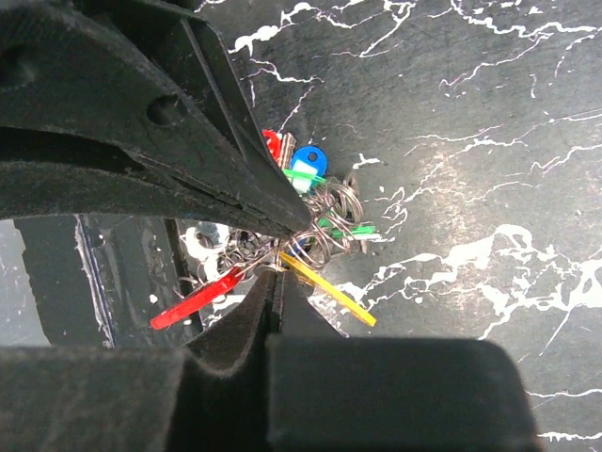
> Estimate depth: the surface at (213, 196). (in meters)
0.120 m
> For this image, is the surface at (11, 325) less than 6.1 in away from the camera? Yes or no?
No
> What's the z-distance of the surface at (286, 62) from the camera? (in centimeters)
25.3 cm
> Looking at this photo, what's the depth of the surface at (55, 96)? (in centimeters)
6.7 cm
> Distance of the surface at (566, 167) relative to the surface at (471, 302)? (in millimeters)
94 mm
